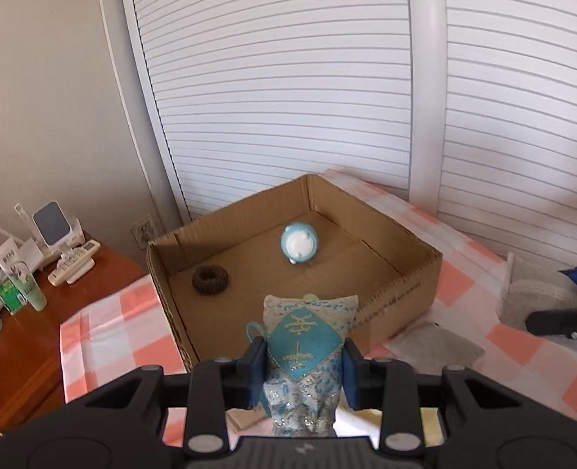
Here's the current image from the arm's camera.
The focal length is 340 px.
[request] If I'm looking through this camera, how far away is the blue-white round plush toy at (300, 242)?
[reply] Approximately 0.394 m.
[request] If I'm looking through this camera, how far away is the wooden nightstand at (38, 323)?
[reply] Approximately 0.494 m.
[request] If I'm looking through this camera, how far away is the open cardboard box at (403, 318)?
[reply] Approximately 0.313 m.
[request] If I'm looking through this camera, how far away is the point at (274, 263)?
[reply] Approximately 0.429 m.
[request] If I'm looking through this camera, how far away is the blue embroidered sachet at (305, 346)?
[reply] Approximately 0.133 m.
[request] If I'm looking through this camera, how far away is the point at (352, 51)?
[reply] Approximately 0.488 m.
